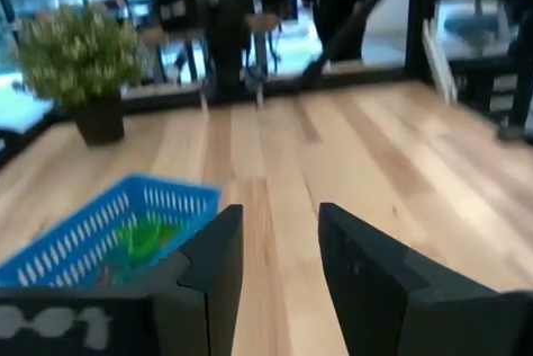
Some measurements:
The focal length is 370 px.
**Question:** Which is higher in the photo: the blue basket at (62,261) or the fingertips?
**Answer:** the fingertips

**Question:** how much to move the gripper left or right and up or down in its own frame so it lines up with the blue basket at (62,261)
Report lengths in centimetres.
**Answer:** 17.1 cm to the left, 13.3 cm down

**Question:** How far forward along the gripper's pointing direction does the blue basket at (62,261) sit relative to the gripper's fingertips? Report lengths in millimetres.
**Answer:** 161 mm

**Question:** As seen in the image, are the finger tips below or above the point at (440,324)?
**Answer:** above

